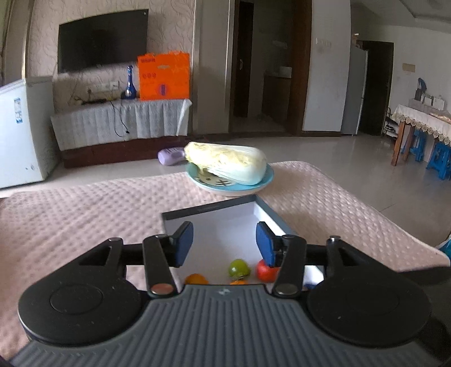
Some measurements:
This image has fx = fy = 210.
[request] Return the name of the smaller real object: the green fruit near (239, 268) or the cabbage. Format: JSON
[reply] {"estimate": "green fruit"}
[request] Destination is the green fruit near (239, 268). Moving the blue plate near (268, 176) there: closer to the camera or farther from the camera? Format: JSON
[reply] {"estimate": "closer"}
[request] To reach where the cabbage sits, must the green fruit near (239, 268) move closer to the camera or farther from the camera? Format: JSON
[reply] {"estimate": "farther"}
